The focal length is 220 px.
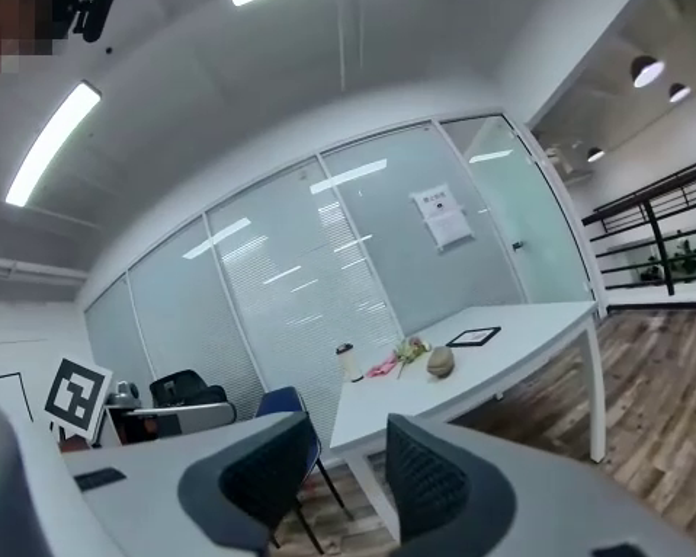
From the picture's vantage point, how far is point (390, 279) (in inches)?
61.64

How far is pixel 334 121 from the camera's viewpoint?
1.798m

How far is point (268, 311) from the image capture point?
5.119 feet

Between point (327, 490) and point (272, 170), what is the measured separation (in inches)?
100.41

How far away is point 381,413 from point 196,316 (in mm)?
1691

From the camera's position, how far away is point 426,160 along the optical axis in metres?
1.707

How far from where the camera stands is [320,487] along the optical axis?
1.217 m

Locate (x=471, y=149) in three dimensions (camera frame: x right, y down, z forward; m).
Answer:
(1.133, -1.228, 1.775)

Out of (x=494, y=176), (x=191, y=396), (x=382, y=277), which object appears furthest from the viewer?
(x=494, y=176)

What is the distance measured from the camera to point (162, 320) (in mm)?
1582

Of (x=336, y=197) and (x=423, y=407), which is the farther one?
(x=336, y=197)

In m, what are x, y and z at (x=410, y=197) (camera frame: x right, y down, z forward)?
(0.484, -0.642, 1.658)

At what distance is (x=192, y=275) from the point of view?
162.9 centimetres

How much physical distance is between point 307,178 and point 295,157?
0.771 ft

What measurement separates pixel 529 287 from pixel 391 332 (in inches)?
49.54

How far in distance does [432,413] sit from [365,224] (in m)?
1.376

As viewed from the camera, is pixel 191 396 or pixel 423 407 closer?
pixel 423 407

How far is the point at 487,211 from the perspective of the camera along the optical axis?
5.335ft

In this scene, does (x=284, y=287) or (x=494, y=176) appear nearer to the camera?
(x=284, y=287)

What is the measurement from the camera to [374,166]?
5.609 feet

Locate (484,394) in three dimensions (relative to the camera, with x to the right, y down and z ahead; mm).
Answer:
(379, 308, 491)

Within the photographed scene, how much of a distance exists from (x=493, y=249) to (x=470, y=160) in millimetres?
846

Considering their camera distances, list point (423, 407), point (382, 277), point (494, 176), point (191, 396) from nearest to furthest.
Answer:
point (423, 407) < point (191, 396) < point (382, 277) < point (494, 176)
